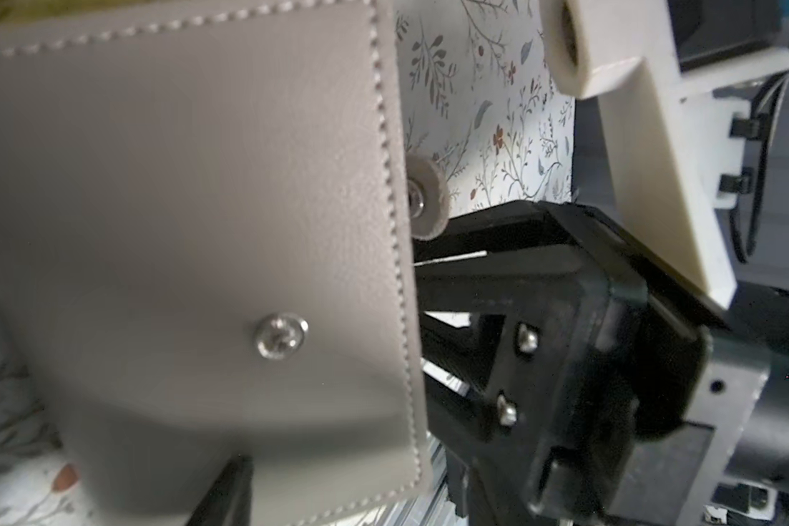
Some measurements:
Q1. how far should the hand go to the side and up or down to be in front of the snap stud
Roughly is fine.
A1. Left 1 centimeter / up 3 centimeters.

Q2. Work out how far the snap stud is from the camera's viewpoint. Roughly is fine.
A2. 9 centimeters.

